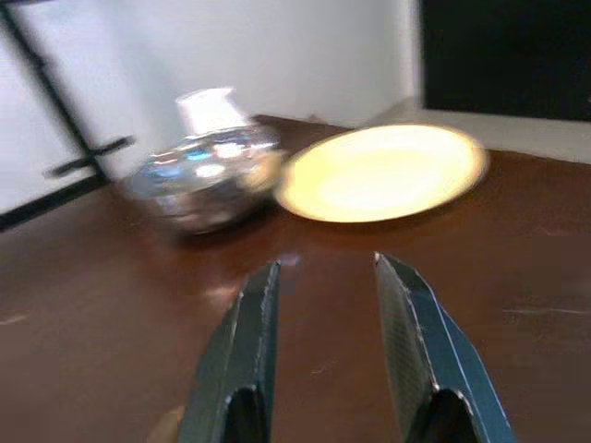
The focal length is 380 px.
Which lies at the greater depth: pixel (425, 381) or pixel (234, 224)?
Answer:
Pixel (234, 224) is the more distant one.
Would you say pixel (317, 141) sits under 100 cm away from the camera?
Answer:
Yes.
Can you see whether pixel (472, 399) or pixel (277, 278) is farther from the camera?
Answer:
Pixel (277, 278) lies farther out.
